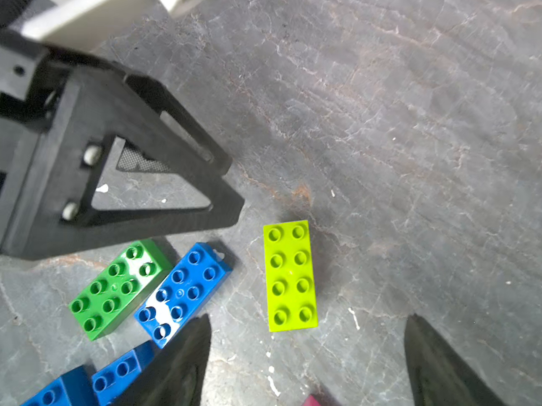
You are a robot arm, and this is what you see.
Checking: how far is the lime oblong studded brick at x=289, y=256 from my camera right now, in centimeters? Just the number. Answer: 19.0
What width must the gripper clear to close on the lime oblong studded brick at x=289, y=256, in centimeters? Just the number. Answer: 3.1
